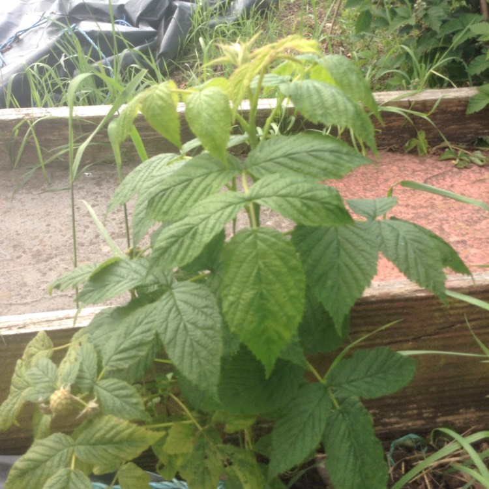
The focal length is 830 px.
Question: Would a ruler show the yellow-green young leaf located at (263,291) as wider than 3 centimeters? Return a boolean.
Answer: true

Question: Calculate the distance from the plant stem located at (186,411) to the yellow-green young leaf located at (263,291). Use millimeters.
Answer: approximately 178 millimeters

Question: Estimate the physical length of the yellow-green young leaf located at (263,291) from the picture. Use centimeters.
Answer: approximately 9.0 centimeters

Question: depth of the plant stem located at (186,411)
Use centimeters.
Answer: approximately 65.0 centimeters

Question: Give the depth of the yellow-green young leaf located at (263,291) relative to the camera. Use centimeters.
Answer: approximately 51.5 centimeters

